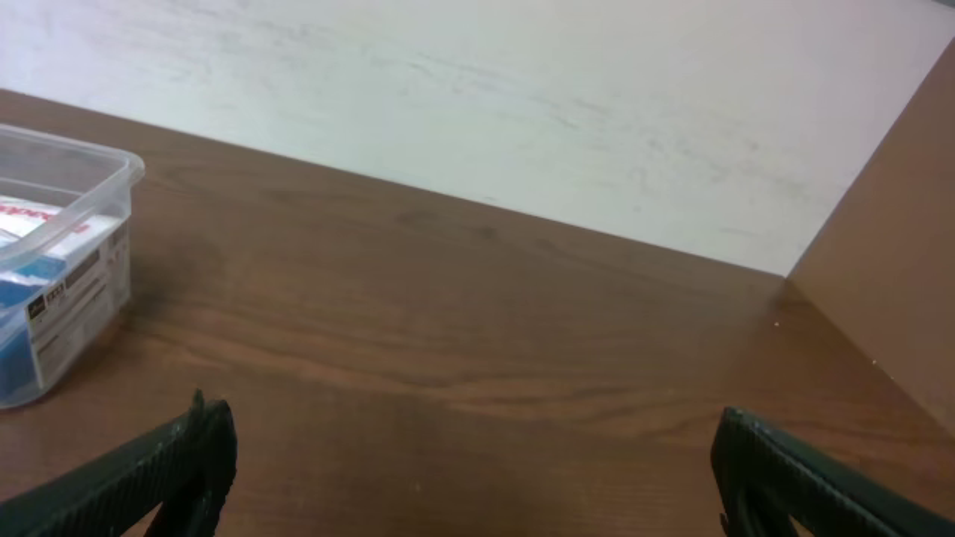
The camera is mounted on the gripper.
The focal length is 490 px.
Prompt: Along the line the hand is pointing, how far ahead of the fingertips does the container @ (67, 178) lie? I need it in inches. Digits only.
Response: 8.9

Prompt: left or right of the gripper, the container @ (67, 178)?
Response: left

